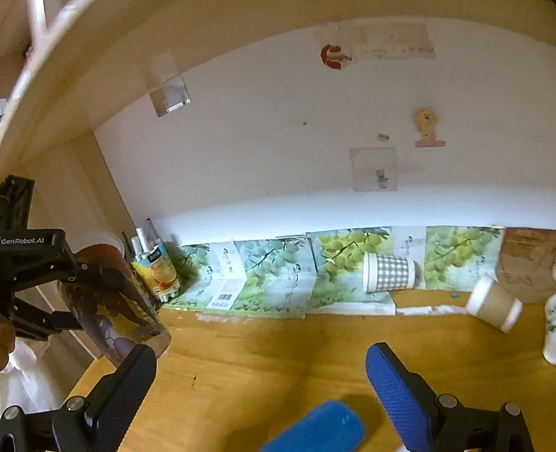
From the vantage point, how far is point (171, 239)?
0.58 m

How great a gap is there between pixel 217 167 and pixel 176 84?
17.8cm

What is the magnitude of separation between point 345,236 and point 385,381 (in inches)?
14.84

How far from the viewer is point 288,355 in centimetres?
35.8

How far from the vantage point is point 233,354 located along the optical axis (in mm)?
383

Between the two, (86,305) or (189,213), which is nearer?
(86,305)

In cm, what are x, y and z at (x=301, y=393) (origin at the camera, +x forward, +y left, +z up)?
(29.3, -3.4, -21.5)

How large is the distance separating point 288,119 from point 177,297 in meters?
0.45

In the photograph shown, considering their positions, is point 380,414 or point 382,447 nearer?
point 382,447

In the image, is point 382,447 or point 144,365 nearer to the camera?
point 144,365

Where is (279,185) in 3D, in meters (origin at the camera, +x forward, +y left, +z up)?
(0.444, -0.003, 0.069)

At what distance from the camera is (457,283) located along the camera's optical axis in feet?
1.27

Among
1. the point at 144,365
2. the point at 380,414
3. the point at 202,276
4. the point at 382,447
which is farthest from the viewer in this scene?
the point at 202,276

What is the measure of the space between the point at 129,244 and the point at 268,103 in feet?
1.35

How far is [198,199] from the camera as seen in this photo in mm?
506

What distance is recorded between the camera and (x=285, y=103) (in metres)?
0.38

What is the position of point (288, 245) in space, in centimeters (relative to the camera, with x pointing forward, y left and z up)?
(49.0, -1.9, -3.6)

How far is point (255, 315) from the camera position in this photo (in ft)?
1.49

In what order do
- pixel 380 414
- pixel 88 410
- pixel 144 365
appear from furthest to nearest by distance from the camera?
pixel 380 414, pixel 144 365, pixel 88 410

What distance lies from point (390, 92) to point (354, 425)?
1.360 ft

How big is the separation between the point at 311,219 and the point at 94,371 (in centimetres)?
53.9

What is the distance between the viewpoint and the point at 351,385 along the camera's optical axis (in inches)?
11.27

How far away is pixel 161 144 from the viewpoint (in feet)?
1.53
